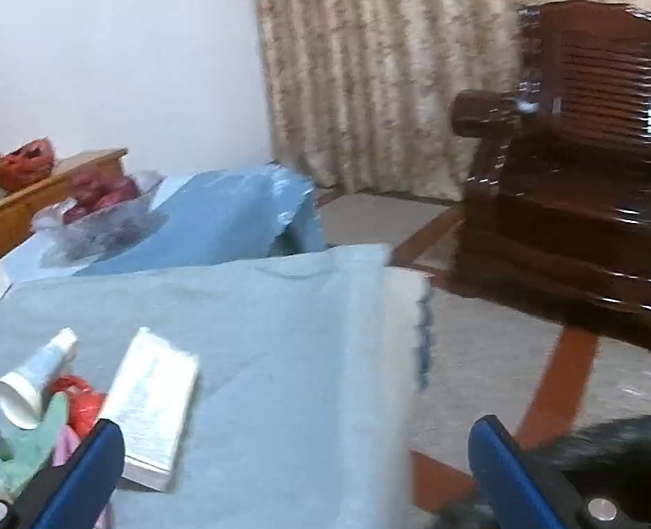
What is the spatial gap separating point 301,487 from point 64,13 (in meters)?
2.066

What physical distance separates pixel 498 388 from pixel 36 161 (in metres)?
1.601

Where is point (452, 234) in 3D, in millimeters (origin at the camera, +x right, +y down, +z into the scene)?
(535, -131, 1764)

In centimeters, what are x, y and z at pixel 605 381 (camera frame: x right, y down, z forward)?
(72.6, 28.1, 90.6)

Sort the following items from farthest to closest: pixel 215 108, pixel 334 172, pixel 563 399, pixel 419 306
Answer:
pixel 334 172 → pixel 215 108 → pixel 563 399 → pixel 419 306

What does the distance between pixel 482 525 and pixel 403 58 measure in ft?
7.060

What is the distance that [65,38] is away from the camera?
4.766 ft

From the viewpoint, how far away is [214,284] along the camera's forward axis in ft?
1.566

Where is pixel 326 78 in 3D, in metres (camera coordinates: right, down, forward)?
(0.020, -1.041, 2.249)

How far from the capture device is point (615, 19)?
1.160 meters

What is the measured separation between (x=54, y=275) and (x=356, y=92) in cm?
193.1

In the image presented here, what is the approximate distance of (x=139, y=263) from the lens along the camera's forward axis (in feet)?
2.038

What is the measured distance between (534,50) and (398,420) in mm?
1630

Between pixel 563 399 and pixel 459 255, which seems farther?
pixel 459 255

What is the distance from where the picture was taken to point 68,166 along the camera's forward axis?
1.357 m

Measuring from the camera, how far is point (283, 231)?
0.998m

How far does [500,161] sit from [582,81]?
2.117ft

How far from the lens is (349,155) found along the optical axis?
2376mm

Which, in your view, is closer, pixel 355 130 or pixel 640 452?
pixel 640 452

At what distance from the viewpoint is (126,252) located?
2.198ft

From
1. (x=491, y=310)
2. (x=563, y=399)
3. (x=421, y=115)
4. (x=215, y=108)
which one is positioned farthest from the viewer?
(x=215, y=108)

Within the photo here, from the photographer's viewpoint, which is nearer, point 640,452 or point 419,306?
point 640,452

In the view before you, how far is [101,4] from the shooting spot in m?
1.545
